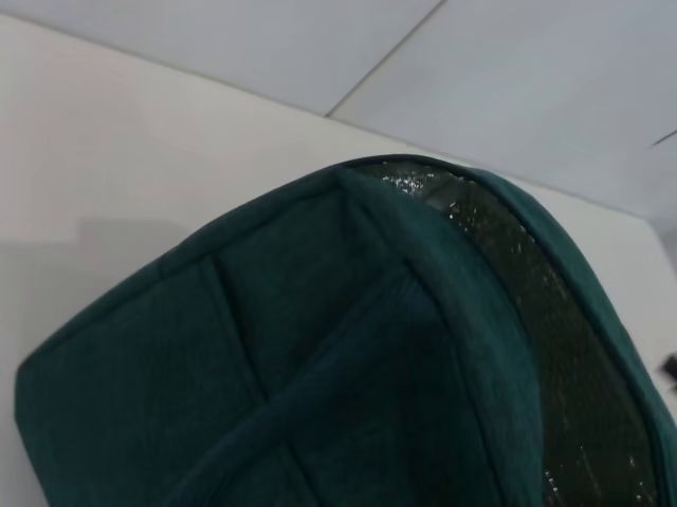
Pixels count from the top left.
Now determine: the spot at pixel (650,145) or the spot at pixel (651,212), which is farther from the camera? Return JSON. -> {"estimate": "spot at pixel (651,212)"}
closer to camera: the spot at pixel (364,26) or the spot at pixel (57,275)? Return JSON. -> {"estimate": "spot at pixel (57,275)"}
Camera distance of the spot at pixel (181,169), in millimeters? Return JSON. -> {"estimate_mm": 395}
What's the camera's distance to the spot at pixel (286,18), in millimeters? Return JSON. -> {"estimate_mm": 400}
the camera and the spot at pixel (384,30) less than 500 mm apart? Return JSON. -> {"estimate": true}
